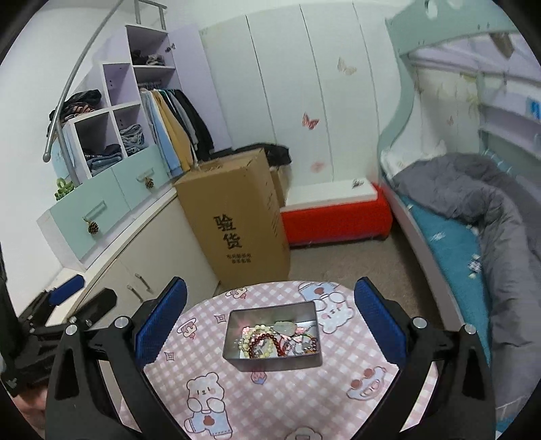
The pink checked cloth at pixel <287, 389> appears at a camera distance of 0.240 m.
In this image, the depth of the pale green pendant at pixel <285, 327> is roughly 0.330 m.
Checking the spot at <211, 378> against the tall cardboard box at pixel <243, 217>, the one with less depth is the spot at <211, 378>.
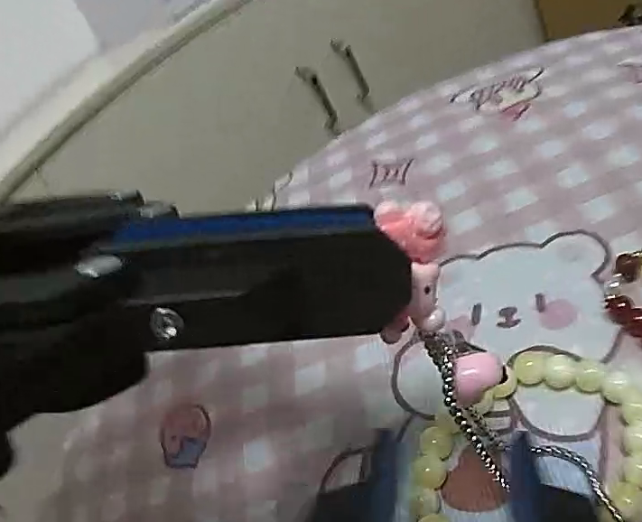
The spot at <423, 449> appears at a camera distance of 0.151 m.
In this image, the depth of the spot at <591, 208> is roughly 0.189 m.
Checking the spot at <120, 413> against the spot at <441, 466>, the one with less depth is the spot at <441, 466>.
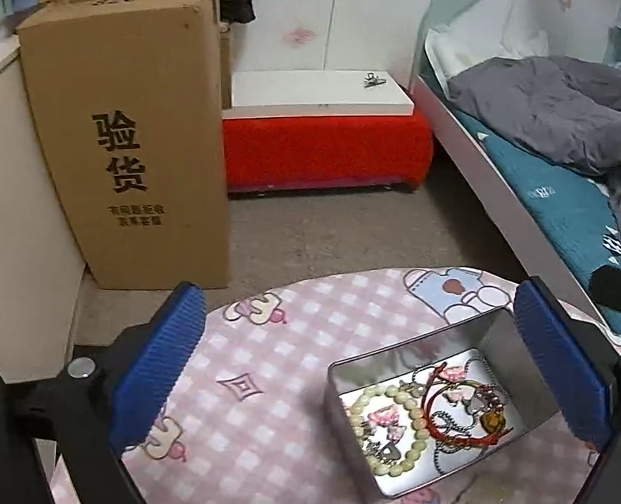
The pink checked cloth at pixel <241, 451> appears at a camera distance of 0.258 m.
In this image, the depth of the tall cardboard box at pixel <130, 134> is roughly 0.789 m.
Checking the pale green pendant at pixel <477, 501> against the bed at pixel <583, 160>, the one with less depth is the pale green pendant.
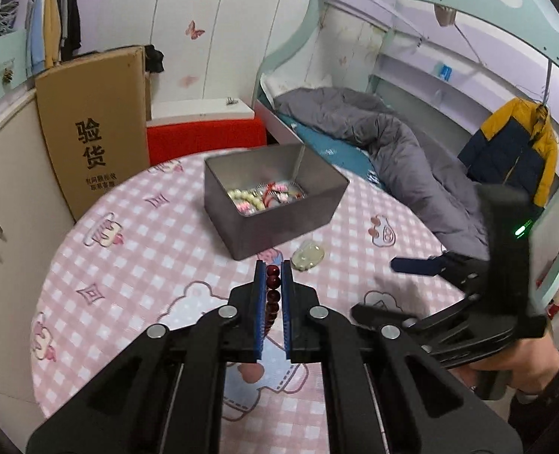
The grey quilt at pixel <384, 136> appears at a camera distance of 1.010 m.
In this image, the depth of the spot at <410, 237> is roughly 0.321 m.
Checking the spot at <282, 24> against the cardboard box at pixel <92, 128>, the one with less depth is the cardboard box at pixel <92, 128>.
